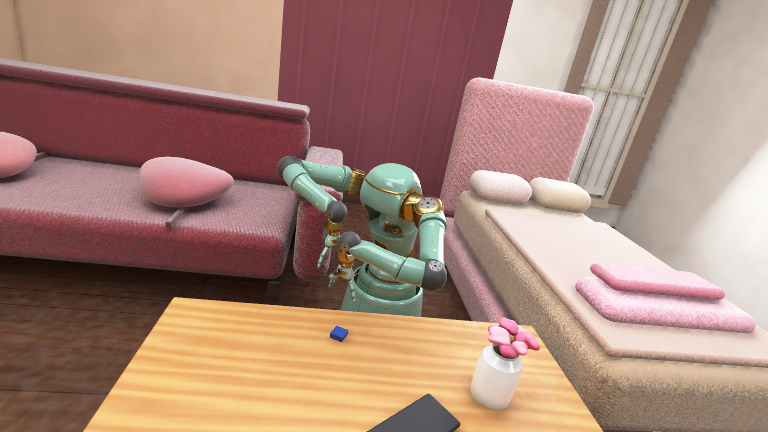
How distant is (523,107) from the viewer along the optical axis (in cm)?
274.4

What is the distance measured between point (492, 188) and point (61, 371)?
2291mm

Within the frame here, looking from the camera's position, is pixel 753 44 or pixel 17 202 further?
pixel 753 44

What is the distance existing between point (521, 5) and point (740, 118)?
6.093 feet

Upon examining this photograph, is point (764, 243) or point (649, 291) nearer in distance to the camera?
point (649, 291)

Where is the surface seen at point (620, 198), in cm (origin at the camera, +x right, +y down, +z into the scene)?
(232.4, -17.2, 391.3)

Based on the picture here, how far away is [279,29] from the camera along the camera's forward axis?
314.7 cm

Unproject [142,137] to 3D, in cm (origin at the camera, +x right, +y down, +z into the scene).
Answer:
(-140.7, -45.7, 231.9)

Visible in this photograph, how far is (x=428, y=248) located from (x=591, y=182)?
331.8 centimetres

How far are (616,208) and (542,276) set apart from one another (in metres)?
2.953

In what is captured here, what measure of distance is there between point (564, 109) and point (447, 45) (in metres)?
1.129

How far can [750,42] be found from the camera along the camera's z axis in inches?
117.30

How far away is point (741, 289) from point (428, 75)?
2.823 m

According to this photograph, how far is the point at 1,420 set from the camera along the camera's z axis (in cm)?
133.9

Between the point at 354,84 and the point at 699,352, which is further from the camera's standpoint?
the point at 354,84

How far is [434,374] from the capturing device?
120.1cm

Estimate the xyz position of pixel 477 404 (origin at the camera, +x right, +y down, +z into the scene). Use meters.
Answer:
(0.263, 0.530, 1.121)

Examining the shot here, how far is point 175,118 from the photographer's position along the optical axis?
2296 mm

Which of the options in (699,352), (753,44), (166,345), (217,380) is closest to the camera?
(217,380)

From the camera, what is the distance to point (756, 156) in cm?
284.3

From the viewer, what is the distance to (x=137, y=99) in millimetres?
2252

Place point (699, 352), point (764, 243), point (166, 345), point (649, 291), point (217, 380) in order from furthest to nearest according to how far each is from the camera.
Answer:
1. point (764, 243)
2. point (649, 291)
3. point (699, 352)
4. point (166, 345)
5. point (217, 380)

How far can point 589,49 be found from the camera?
3333 millimetres
